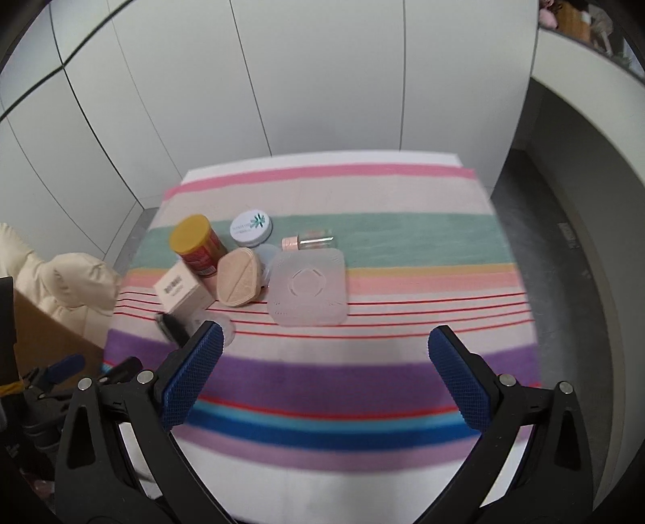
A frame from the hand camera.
Q: Quick check: width of the white round tin at column 251, row 227? Give it in cm. Roughly is fine.
A: 5
Q: What depth would a depth sensor at the camera report for the small pink-capped bottle at column 308, row 242? Give it in cm. Roughly is fine.
A: 29
